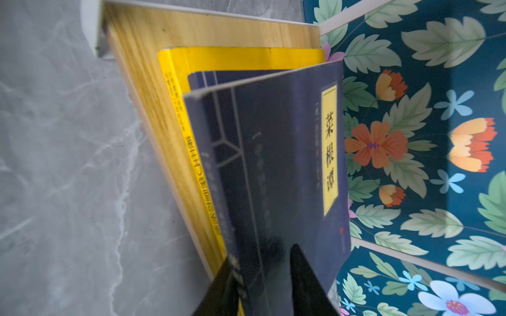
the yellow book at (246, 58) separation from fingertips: 10cm.
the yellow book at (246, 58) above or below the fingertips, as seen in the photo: Above.
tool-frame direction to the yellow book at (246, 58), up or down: Up.
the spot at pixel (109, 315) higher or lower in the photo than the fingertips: Lower.
